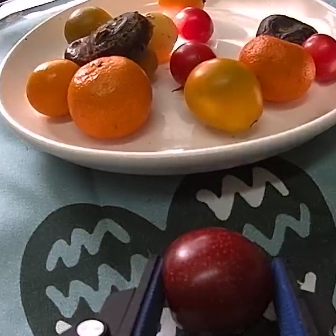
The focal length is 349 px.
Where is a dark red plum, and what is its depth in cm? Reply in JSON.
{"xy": [217, 282], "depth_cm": 10.0}
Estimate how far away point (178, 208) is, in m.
0.158
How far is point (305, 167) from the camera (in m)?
0.174
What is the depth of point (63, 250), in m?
0.144
